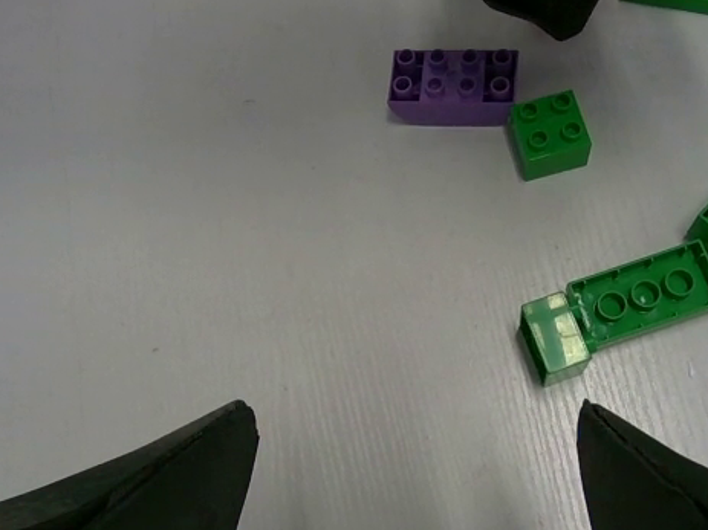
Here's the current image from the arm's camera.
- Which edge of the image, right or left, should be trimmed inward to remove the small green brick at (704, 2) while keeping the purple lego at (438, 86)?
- right
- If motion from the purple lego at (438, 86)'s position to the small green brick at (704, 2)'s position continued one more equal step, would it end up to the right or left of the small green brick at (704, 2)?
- right
